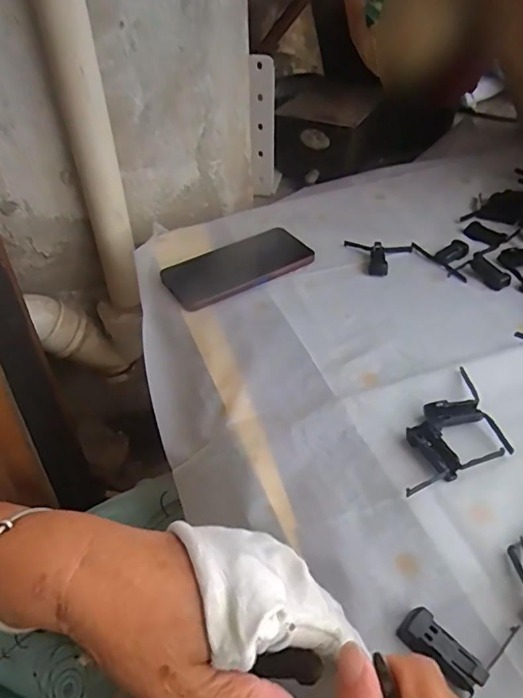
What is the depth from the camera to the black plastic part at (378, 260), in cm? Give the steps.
Opposite edges: (343, 244), (412, 251)
Real size across the view ≈ 8.0 cm
Size in pixels = √((412 − 343)² + (251 − 244)²) = 69 px
Focal length ≈ 510 px
Depth = focal length × real size ÷ size in pixels = 510 × 8.0 ÷ 69 = 59.1 cm
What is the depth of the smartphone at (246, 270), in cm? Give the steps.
Opposite edges: (170, 293), (303, 243)
Real size across the view ≈ 16.1 cm
Size in pixels = √((303 − 170)² + (293 − 243)²) = 142 px
Depth = focal length × real size ÷ size in pixels = 510 × 16.1 ÷ 142 = 57.8 cm
